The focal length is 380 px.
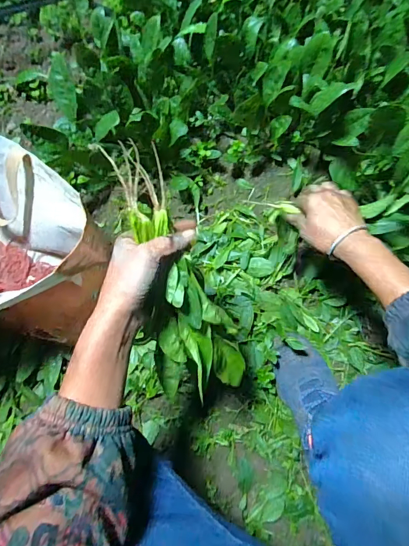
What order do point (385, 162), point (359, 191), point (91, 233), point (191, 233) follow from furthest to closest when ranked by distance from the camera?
point (359, 191), point (385, 162), point (91, 233), point (191, 233)

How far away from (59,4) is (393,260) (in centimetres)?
84.4

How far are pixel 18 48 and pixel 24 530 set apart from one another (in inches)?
35.77

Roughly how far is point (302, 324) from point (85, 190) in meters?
0.478

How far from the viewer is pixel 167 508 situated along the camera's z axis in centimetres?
42.8

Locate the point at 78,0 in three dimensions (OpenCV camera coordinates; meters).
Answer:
(-0.241, -0.523, 0.690)

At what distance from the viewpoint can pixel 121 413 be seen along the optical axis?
369 millimetres

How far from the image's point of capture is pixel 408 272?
1.347ft

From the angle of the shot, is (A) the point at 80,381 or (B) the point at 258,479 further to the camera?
(B) the point at 258,479

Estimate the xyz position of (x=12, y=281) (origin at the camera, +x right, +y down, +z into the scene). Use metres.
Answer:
(-0.329, 0.011, 0.683)

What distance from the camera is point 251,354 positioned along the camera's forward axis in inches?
26.87

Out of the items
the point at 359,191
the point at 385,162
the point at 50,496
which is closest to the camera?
the point at 50,496

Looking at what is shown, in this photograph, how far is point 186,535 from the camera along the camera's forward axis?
429 millimetres

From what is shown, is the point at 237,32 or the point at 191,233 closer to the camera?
the point at 191,233

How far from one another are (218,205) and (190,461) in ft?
1.484

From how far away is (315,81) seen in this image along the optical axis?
1.974ft

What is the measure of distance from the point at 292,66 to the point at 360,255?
344 millimetres

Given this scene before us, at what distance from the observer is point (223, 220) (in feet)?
2.374

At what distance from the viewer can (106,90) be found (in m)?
0.560

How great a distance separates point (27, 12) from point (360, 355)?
38.81 inches

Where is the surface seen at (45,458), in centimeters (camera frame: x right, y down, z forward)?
(-12.1, 13.9, 31.7)

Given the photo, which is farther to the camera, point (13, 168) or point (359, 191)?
point (359, 191)

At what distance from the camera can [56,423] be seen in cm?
33.8
